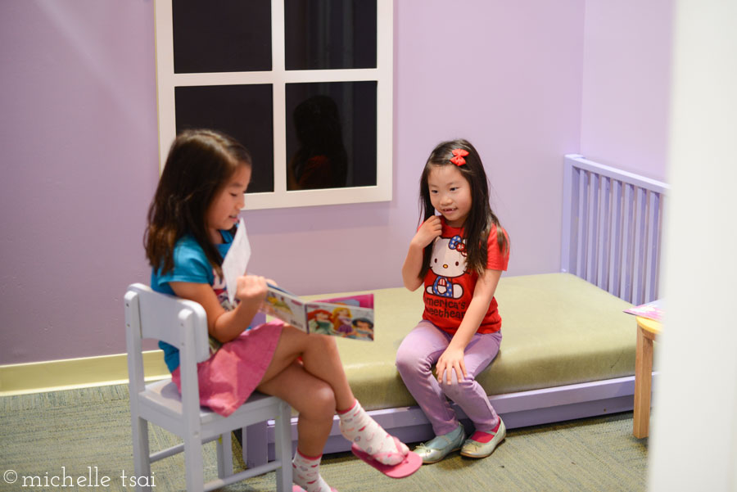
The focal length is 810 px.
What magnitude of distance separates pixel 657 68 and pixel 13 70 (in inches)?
85.2

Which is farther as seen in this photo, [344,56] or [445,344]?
[344,56]

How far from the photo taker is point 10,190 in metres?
2.67

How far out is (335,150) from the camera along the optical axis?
2961mm

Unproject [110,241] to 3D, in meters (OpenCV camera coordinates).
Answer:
(-0.89, -0.02, 2.79)

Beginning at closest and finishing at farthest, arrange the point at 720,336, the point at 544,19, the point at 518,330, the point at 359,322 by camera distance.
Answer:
the point at 720,336
the point at 359,322
the point at 518,330
the point at 544,19

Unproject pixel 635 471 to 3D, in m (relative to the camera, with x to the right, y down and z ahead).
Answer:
(0.73, 0.61, 2.20)

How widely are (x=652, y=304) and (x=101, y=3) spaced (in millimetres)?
1980

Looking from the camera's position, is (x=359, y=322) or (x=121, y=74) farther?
(x=121, y=74)

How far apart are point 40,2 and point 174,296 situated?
4.57 feet

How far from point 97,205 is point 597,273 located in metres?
1.89

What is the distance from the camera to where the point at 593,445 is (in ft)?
7.70

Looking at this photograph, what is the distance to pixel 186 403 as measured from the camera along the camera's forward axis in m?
1.68

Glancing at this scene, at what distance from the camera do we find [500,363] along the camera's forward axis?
2375 mm

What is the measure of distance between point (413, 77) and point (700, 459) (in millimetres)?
2232

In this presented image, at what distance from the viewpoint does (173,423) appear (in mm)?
1746

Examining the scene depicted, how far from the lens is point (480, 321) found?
2.26 m

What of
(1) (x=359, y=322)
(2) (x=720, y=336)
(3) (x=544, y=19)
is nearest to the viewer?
(2) (x=720, y=336)

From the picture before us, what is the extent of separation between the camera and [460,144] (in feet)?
7.45

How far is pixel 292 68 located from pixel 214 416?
1.50 meters

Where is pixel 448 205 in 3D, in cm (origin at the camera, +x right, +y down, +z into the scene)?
(22, -11, 226)

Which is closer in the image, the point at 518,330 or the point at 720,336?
the point at 720,336

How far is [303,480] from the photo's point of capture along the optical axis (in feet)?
6.32
